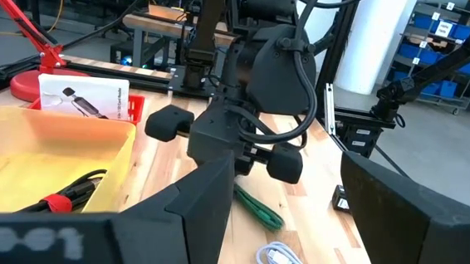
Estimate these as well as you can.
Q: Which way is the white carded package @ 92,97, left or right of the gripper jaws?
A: Left
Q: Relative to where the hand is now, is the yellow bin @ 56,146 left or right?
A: Left
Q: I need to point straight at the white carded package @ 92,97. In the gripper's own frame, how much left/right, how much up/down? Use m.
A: Left 0.283 metres; down 0.059 metres
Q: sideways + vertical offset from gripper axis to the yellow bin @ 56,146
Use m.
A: Left 0.321 metres; down 0.120 metres
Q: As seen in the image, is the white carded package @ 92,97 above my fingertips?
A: Yes
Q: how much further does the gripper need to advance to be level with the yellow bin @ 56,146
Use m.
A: 0.259 metres
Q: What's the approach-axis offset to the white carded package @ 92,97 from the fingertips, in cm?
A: 30.8 centimetres
